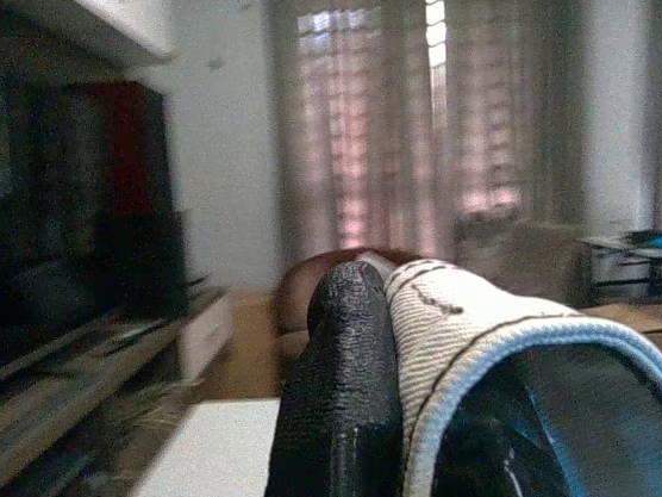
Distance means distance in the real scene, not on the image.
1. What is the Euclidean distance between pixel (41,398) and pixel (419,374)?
Roughly 44.5 inches.
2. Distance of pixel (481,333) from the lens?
Roughly 2.4 inches.
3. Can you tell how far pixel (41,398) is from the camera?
38.9 inches.
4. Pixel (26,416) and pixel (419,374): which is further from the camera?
My answer is pixel (26,416).
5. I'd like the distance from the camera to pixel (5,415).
Somewhere near 36.8 inches.
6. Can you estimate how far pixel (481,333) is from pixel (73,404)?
~42.8 inches
